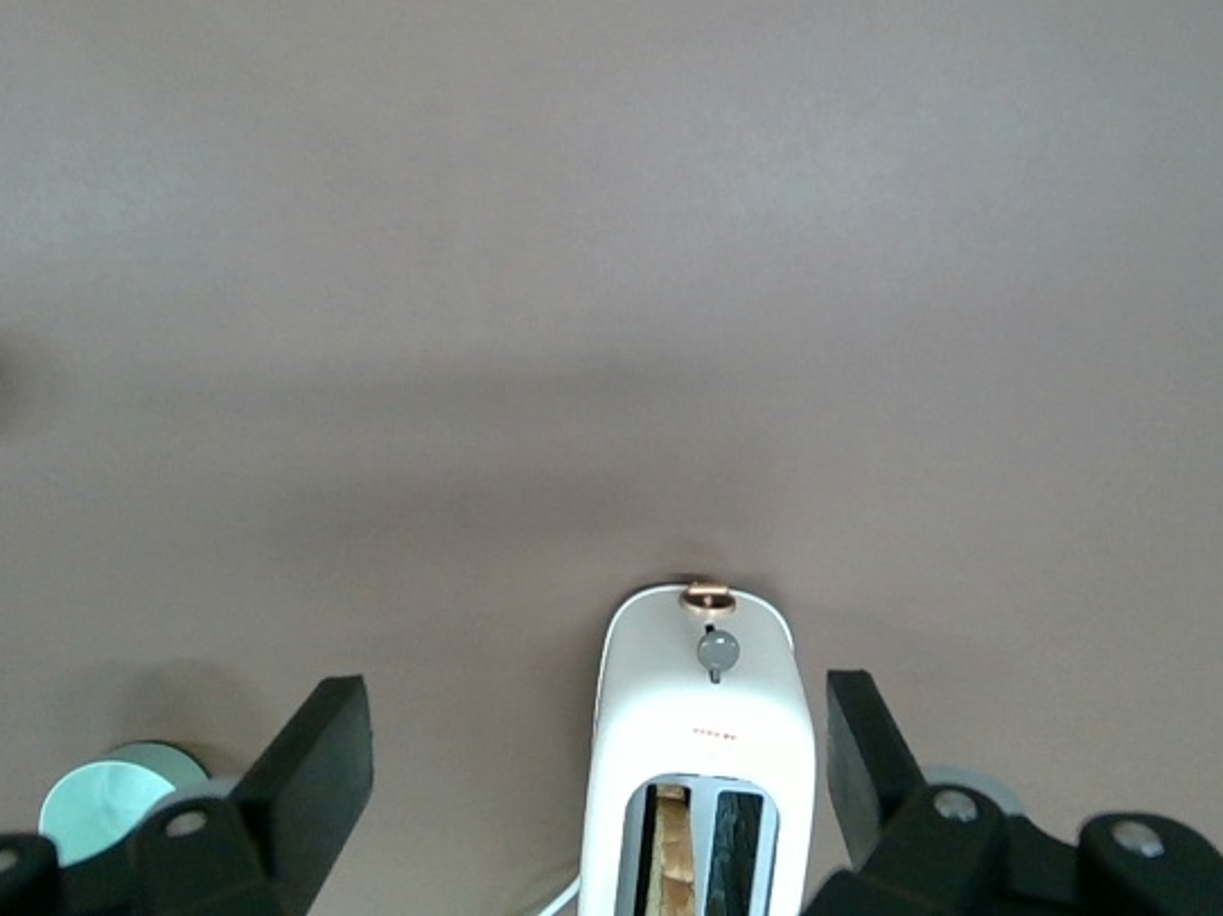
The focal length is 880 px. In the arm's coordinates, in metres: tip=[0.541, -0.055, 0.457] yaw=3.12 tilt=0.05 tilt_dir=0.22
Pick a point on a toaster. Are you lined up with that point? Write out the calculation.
Toaster: pixel (700, 738)
Where the gripper would land: (667, 378)
Offset right in the image ≈ 0.021 m
Offset up in the image ≈ -0.184 m
Image right, in the arm's axes = (cos(yaw), sin(yaw)) = (cos(3.12), sin(3.12)) = (-1.000, 0.022)
Image up, in the arm's axes = (-sin(yaw), cos(yaw)) = (-0.022, -1.000)
Move = offset right · image right + offset up · image up = 0.021 · (-1.000, 0.022) + (-0.184) · (-0.022, -1.000) = (-0.017, 0.184) m
New position = tip + move = (0.541, -0.055) + (-0.017, 0.184) = (0.524, 0.129) m
Distance to move = √((-0.017)² + 0.184²) = 0.185 m
Lined up (within 0.02 m)? 0.185 ≥ 0.02, so no
